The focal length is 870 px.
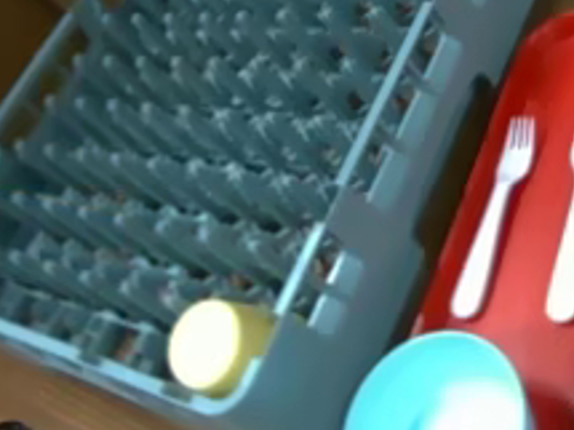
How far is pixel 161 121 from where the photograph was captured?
0.859m

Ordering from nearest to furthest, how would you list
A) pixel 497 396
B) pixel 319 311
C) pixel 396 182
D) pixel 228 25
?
1. pixel 497 396
2. pixel 319 311
3. pixel 396 182
4. pixel 228 25

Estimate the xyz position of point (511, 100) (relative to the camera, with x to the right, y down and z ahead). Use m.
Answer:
(0.172, -0.088, 0.643)

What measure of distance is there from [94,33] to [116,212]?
22.3 cm

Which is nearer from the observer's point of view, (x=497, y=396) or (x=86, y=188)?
(x=497, y=396)

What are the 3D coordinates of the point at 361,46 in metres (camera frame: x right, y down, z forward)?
(0.066, -0.147, 0.749)

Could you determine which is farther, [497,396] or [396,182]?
[396,182]

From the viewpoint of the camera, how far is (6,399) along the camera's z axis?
844 millimetres

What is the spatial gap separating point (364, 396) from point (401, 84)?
0.726 feet

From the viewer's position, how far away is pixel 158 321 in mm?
756

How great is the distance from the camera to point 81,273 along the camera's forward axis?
82.6 cm

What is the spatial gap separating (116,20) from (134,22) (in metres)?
0.019

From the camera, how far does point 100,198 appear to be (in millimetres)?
880

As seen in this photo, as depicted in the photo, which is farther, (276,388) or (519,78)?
(519,78)

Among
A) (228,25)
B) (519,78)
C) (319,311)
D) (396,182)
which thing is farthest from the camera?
(228,25)

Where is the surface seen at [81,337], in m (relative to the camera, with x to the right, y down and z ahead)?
(-0.167, 0.102, 0.789)

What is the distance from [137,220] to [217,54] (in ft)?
0.637

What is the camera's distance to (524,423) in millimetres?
468

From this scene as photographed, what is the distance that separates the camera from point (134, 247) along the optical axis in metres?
0.825

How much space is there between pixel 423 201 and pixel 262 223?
169 millimetres

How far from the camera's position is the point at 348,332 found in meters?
0.585

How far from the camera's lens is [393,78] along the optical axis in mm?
600

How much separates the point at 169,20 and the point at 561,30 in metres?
0.470
